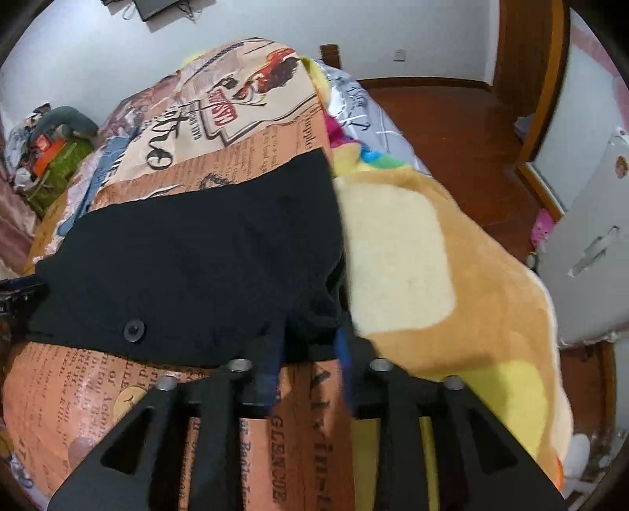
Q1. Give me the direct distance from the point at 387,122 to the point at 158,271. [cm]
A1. 31.6 centimeters

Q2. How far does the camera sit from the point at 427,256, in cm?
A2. 14.4 centimeters

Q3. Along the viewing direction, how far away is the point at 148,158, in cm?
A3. 30.3 centimeters

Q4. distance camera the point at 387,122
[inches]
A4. 10.8 inches

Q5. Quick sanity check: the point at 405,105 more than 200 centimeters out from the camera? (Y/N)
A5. N

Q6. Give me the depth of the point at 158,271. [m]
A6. 0.163 meters

